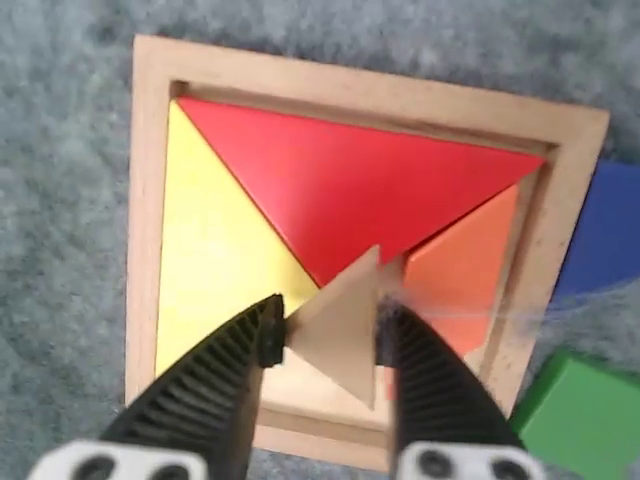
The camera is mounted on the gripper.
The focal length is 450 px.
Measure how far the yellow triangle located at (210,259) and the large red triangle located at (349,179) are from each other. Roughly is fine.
around 5 centimetres
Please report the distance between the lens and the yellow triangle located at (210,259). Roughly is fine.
around 13 centimetres
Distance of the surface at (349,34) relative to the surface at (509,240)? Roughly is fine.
around 7 centimetres
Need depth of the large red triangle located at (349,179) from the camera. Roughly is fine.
around 12 centimetres
